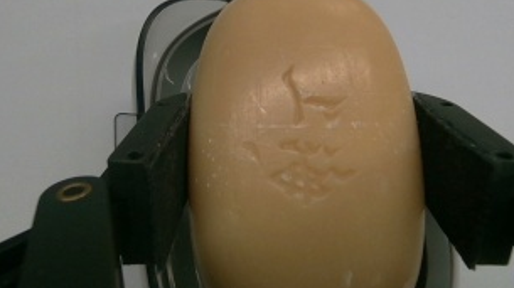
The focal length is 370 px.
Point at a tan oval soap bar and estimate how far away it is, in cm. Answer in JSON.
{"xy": [307, 202], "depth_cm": 7.4}
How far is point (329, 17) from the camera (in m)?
0.091
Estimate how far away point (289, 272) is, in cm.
7.2
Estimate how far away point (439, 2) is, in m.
0.204
